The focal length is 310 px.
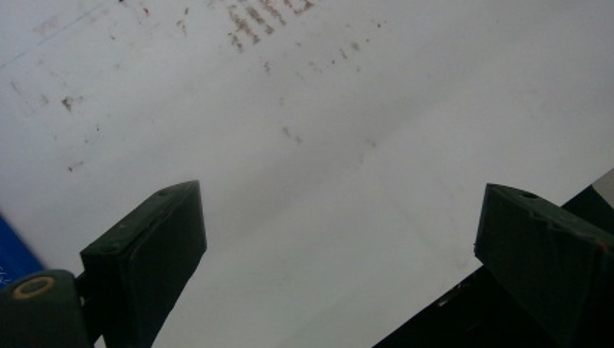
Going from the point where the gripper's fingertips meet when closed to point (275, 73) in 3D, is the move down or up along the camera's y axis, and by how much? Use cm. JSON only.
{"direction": "up", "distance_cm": 7.5}

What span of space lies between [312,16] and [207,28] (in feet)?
0.231

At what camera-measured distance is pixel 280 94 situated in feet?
0.699

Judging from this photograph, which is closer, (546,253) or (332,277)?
(546,253)

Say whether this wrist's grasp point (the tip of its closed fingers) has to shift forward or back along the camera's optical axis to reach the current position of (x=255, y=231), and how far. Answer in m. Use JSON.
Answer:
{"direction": "forward", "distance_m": 0.103}

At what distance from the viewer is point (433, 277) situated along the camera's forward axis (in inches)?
9.01

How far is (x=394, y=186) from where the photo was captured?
22.3 cm

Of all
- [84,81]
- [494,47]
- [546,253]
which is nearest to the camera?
[546,253]

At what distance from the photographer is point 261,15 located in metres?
0.210

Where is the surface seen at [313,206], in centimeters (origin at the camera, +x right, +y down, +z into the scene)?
(0.5, 2.3, 21.8)

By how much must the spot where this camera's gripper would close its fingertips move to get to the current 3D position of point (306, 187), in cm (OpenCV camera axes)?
(-1.0, 0.3, 10.5)

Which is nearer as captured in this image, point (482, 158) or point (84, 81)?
point (84, 81)

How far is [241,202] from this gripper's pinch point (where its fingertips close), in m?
0.116

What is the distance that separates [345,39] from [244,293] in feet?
0.619

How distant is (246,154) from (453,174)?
0.488 ft

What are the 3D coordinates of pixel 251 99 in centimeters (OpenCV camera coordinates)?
(-3.7, -5.0, 21.2)

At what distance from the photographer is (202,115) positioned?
0.686 feet

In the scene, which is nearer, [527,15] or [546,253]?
[546,253]

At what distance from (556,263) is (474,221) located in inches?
7.05

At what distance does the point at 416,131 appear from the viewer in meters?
0.223

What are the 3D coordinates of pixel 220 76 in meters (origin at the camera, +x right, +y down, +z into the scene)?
(-0.057, -0.065, 0.209)

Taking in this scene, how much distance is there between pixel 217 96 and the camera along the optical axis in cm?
21.0

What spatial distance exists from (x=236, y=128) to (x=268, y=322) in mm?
137

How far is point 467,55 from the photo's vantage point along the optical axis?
0.736 ft

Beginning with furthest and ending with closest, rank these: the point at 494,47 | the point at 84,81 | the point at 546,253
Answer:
the point at 494,47 > the point at 84,81 > the point at 546,253

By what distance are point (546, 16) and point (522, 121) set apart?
0.257ft

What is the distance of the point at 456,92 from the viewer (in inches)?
8.85
